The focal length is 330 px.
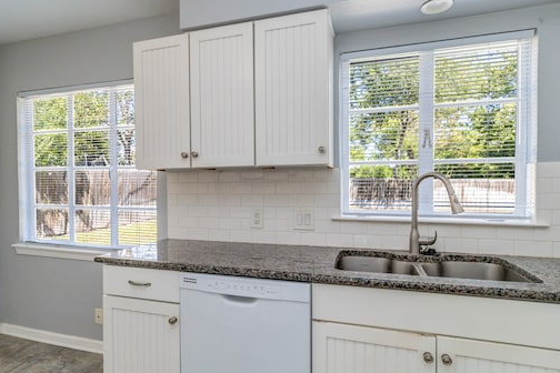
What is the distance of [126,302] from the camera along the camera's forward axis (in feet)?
5.20

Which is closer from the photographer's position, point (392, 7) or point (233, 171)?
point (392, 7)

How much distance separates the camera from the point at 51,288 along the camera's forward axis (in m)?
2.55

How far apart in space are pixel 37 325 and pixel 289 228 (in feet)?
7.71

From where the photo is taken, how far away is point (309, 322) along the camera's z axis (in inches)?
54.1

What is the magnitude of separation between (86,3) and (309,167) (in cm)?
187

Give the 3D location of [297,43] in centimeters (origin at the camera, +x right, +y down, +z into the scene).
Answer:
(8, -73, 173)

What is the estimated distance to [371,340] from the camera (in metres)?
1.31

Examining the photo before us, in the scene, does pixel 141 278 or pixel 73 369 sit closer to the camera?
pixel 141 278

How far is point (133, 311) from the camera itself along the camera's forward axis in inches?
62.1

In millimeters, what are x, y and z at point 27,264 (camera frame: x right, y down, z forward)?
(-2156, 669, 2615)

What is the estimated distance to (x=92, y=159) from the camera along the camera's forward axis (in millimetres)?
2541

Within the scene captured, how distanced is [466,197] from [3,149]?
3.54 metres

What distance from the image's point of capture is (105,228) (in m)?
2.52

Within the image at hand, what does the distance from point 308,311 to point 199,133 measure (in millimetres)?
1115

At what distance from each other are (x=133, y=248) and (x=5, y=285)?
1827mm

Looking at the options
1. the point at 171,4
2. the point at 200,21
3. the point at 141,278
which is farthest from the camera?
the point at 171,4

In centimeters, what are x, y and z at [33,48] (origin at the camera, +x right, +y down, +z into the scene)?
(-207, -116, 264)

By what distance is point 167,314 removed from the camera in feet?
5.02

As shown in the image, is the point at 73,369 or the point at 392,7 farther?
the point at 73,369

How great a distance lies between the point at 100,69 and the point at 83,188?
0.95 meters

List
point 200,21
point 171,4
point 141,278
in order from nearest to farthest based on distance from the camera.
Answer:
point 141,278
point 200,21
point 171,4

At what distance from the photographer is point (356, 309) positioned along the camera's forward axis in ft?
4.39
